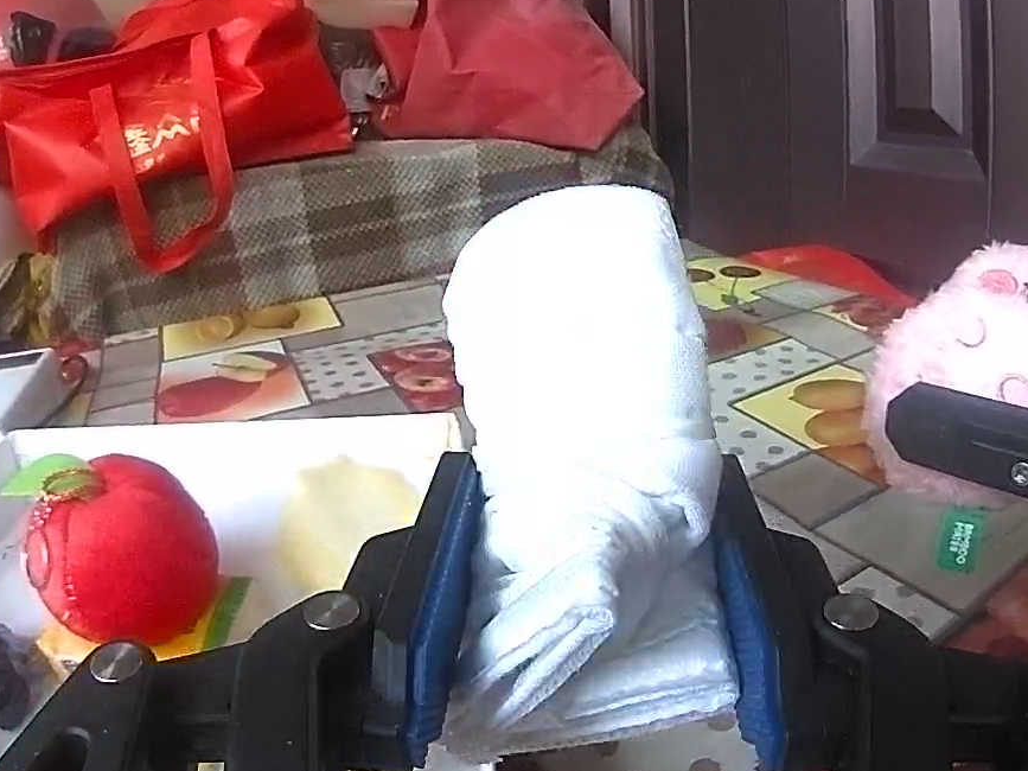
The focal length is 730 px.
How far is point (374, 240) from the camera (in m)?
0.777
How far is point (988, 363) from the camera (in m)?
0.150
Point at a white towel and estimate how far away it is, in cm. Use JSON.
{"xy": [596, 632], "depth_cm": 7.9}
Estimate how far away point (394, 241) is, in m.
0.786
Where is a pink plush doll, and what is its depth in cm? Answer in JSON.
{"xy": [1011, 326], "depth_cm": 15.0}
